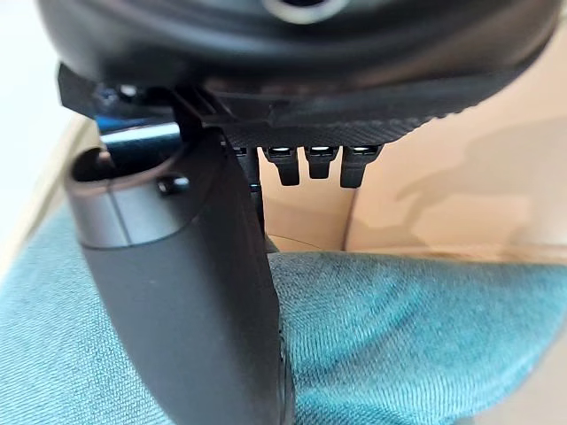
<question>What's the camera depth reading for point column 249, row 117?
1. 58.7 cm
2. 5.7 cm
3. 12.5 cm
4. 27.0 cm</question>
<answer>2</answer>
<question>How far is the blue cushion at column 425, row 336 from me, looking through this camera?
1. 12.5 cm
2. 8.5 cm</question>
<answer>1</answer>
<question>Need the closer of point column 434, row 320 and point column 267, row 336 to the camera.
1. point column 267, row 336
2. point column 434, row 320</question>
<answer>1</answer>
<question>For this image, is the camera closer to point column 483, row 169 or not, when compared with point column 221, row 141?
1. No
2. Yes</question>
<answer>1</answer>
<question>What's the as-the-crow-flies distance from the blue cushion at column 425, row 336 to point column 221, row 141?
1. 38.2 cm
2. 12.6 cm
3. 22.0 cm
4. 7.2 cm</question>
<answer>2</answer>
<question>distance from camera to point column 127, row 272?
1. 4.6 cm
2. 10.4 cm
3. 15.7 cm
4. 6.9 cm</question>
<answer>1</answer>
<question>Give me the depth of point column 500, row 320.
1. 59.6 cm
2. 27.8 cm
3. 6.1 cm
4. 13.0 cm</question>
<answer>4</answer>
